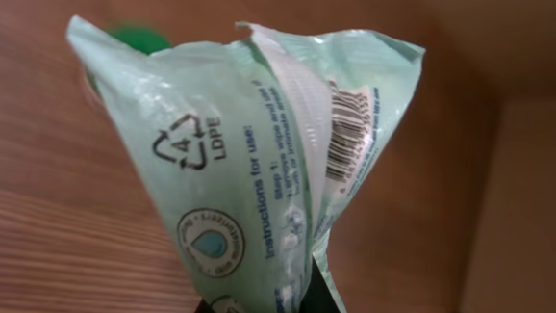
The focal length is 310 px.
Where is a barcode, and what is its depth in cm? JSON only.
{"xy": [350, 101], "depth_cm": 9.8}
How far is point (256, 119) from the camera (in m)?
0.078
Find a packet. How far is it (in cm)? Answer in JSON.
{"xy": [256, 117], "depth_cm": 7.8}
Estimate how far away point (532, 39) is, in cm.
58.6
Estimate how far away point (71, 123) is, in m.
0.283
